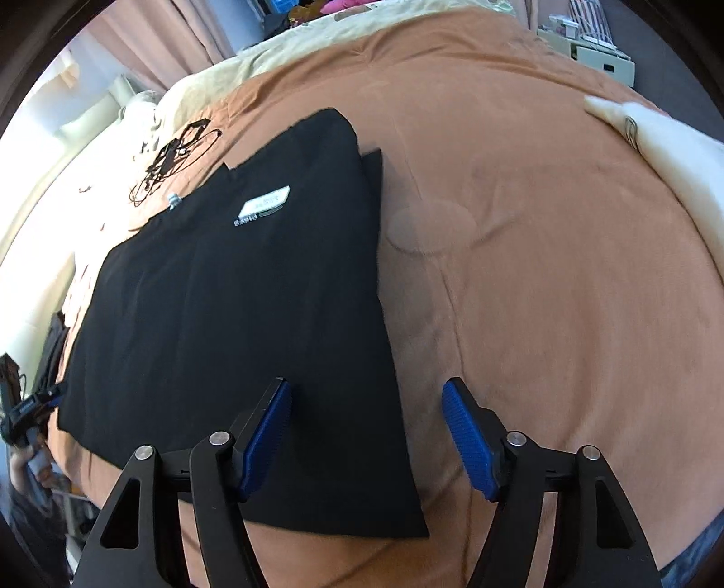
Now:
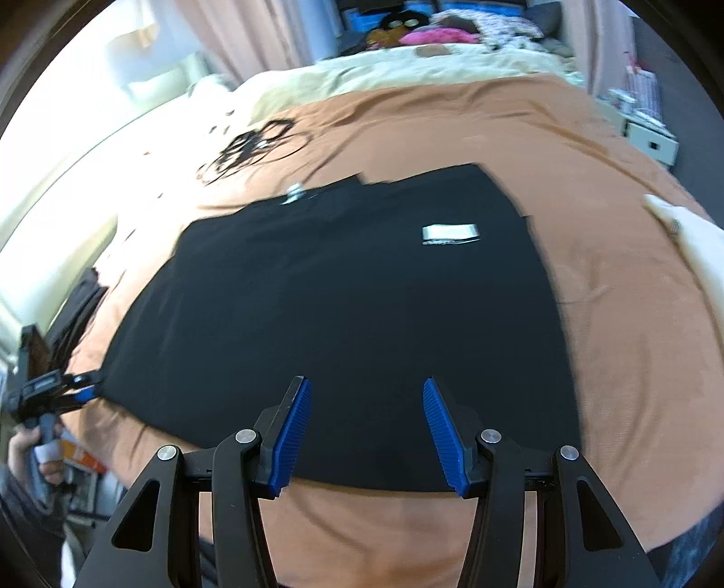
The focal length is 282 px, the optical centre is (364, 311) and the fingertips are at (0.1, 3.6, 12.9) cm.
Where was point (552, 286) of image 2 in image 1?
[393, 231]
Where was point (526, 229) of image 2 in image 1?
[376, 167]
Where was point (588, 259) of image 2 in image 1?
[487, 183]
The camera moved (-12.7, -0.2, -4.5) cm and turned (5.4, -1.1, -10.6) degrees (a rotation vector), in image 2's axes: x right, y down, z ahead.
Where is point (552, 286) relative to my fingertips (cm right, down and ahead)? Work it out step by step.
Match in image 1: (393, 231)
Lens distortion: too large to triangulate
Depth ≈ 19.7 cm
Right of the camera ≈ 15.8 cm
Down from the camera ≈ -2.1 cm
Offset = (right, down, depth) − fingertips = (15.8, -2.1, 19.7) − (0.1, 3.6, 12.9) = (15.7, -5.7, 6.8) cm
Would closing now pinch that exact spot? no
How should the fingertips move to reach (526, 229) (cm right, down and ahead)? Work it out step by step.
Match in image 1: (376, 167)
Lens distortion: too large to triangulate
Depth ≈ 24.0 cm
Right of the camera ≈ 16.2 cm
Down from the camera ≈ -8.3 cm
Offset = (right, down, depth) − fingertips = (16.2, -8.3, 24.0) − (0.1, 3.6, 12.9) = (16.1, -11.9, 11.1) cm
Would closing now pinch that exact spot? no
